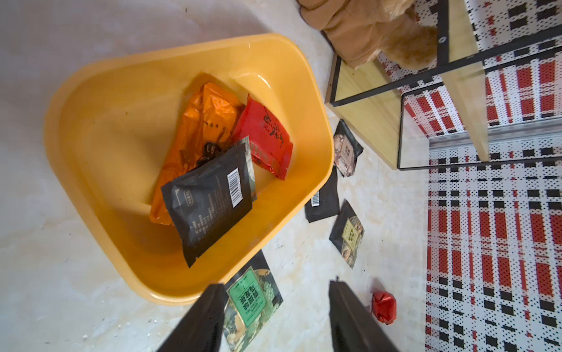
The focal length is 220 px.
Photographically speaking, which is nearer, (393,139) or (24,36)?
(24,36)

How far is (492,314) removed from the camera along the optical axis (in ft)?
2.026

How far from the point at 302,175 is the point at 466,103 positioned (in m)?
0.254

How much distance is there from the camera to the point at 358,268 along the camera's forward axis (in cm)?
43.1

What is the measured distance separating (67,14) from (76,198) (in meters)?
0.148

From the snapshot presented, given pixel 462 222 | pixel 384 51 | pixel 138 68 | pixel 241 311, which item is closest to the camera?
pixel 138 68

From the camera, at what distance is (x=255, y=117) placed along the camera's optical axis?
24.0 centimetres

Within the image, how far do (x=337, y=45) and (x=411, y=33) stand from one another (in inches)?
4.50

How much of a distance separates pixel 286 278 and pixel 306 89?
233 millimetres

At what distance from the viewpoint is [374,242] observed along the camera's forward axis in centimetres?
47.6

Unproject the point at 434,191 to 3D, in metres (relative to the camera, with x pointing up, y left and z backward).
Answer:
(-0.049, -0.527, -0.787)

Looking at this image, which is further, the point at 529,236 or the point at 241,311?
the point at 529,236

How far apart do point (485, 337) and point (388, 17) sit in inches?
30.97

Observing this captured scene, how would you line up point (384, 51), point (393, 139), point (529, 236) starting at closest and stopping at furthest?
point (384, 51) < point (393, 139) < point (529, 236)

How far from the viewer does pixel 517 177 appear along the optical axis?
0.650m

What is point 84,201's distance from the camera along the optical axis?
0.395 ft

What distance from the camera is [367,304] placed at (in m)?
0.445

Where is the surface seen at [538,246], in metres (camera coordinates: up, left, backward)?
(-0.167, -0.655, -0.590)

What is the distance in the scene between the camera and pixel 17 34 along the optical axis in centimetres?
14.7

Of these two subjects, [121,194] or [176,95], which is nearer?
[121,194]

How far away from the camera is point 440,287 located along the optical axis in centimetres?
70.7

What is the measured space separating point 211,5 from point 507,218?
86.7 cm

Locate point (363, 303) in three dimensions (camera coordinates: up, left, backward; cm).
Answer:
(-22.5, -15.6, -43.6)
